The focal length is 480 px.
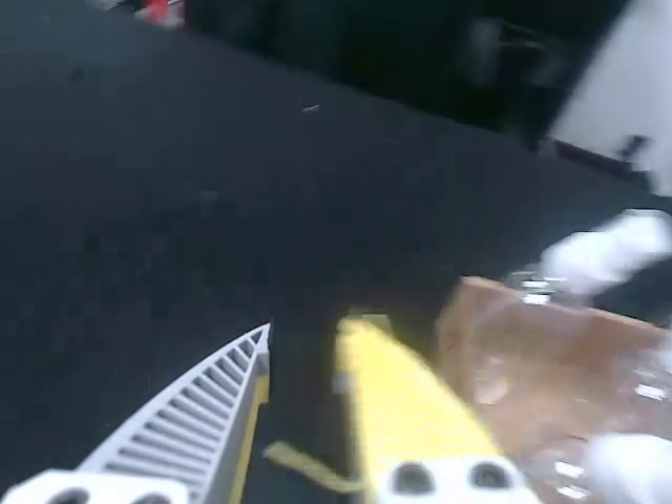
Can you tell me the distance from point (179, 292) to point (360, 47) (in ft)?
1.700

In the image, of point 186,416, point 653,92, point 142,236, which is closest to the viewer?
point 186,416

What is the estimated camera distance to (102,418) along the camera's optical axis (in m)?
0.239

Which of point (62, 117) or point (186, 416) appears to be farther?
point (62, 117)

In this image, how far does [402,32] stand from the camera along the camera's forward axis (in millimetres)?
672

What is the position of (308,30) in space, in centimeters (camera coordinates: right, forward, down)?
(-2.0, 65.6, -29.3)

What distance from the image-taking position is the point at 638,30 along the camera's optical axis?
1.334 m

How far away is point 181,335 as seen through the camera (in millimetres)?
274

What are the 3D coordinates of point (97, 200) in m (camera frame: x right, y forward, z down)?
(-0.154, 0.327, -0.031)

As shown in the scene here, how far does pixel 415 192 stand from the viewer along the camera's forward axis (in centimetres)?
39.2

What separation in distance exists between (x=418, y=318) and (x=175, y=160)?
0.215 m

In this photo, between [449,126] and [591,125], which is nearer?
[449,126]

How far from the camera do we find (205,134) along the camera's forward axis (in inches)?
15.42

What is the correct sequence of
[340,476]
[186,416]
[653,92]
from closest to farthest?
[186,416]
[340,476]
[653,92]

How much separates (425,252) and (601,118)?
1463 millimetres

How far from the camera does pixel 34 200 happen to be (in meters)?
0.318

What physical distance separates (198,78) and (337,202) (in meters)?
0.190

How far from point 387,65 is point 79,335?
592 mm

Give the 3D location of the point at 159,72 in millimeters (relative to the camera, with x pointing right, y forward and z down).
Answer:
(-149, 437, -157)

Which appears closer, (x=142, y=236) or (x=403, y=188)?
(x=142, y=236)

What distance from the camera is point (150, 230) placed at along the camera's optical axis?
31.8 cm

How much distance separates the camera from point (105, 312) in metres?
0.275

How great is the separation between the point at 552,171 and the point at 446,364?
0.853 ft
